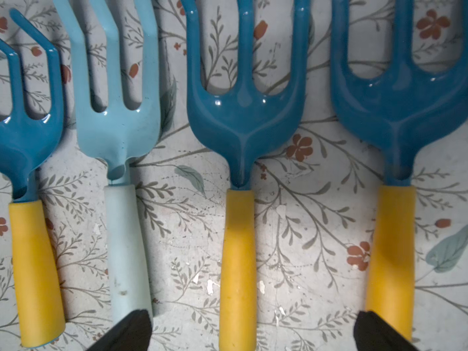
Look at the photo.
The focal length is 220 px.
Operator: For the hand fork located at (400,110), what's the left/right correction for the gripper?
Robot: 7.8 cm right
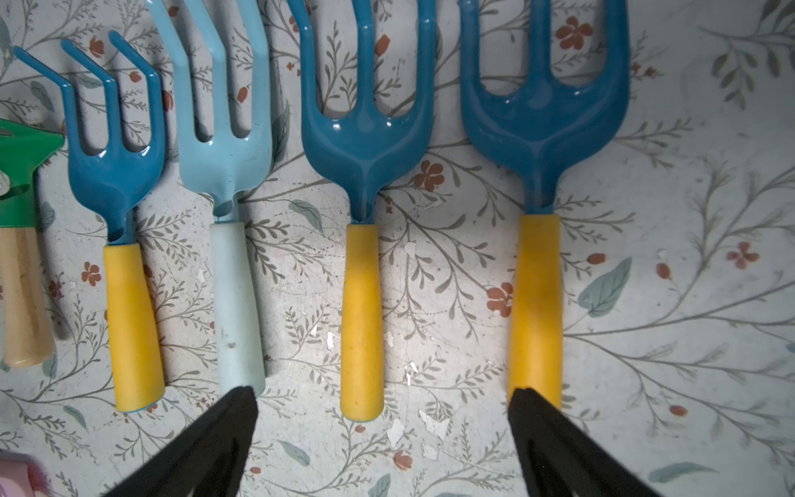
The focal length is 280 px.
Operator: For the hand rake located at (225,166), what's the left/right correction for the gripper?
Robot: 9.8 cm left
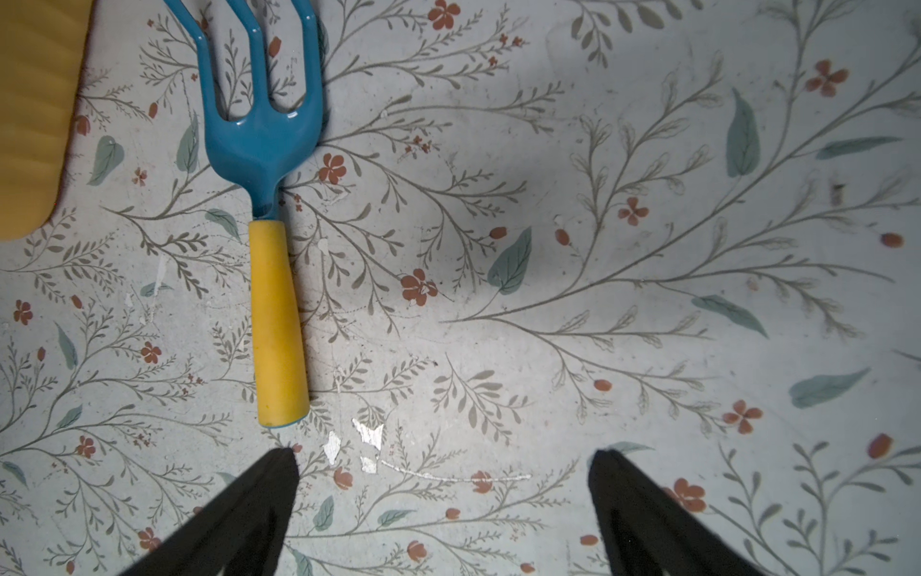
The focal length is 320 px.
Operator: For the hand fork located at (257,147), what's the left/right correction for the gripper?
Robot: 10.6 cm left
